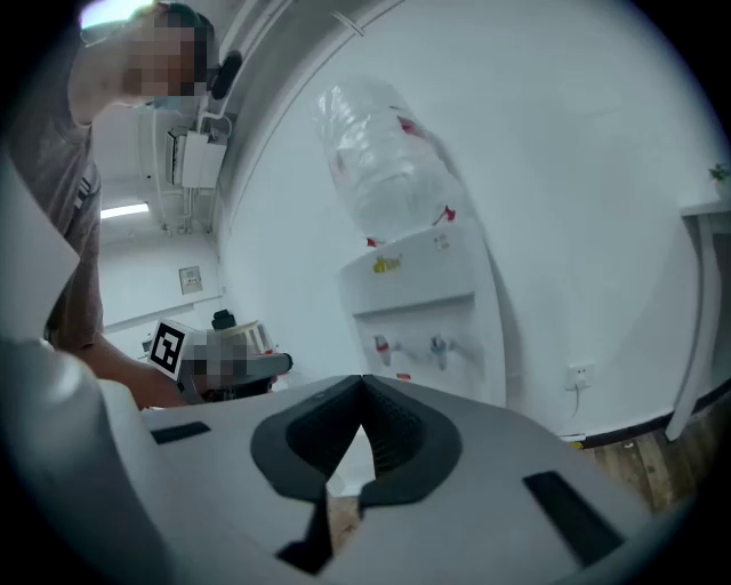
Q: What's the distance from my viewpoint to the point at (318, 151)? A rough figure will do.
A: approximately 0.73 m
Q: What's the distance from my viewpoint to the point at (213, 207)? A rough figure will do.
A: approximately 2.54 m
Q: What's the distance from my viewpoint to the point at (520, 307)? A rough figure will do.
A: approximately 0.38 m
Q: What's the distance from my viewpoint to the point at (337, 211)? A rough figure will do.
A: approximately 0.73 m
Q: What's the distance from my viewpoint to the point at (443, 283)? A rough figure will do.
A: approximately 0.24 m
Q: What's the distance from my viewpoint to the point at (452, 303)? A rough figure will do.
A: approximately 0.26 m
